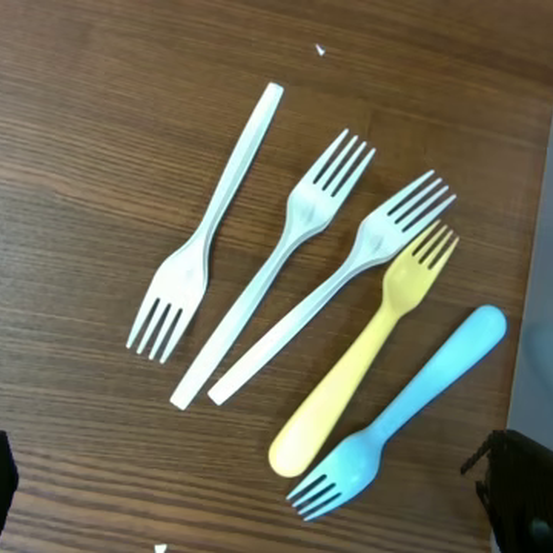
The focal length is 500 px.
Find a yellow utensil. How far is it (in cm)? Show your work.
Location: (410, 275)
Edge pixels: (278, 473), (444, 225)
Span in the image = √((444 − 278)² + (473 − 225)²) = 298 px
Real span ≈ 16.5 cm
Depth = focal length × real span / span in the image = 500 × 16.5 / 298 = 27.7 cm
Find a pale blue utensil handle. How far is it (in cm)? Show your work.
Location: (478, 335)
Edge pixels: (376, 437), (500, 313)
Span in the image = √((500 − 376)² + (437 − 313)²) = 175 px
Real span ≈ 9.9 cm
Depth = focal length × real span / span in the image = 500 × 9.9 / 175 = 28.3 cm
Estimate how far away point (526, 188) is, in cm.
30.3
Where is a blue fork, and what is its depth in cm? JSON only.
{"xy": [346, 470], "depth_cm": 24.9}
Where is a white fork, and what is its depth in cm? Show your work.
Location: (318, 194)
Edge pixels: (177, 407), (357, 137)
Span in the image = √((357 − 177)² + (407 − 137)²) = 324 px
Real span ≈ 17.9 cm
Depth = focal length × real span / span in the image = 500 × 17.9 / 324 = 27.6 cm
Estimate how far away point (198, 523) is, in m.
0.24
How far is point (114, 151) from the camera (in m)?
0.26
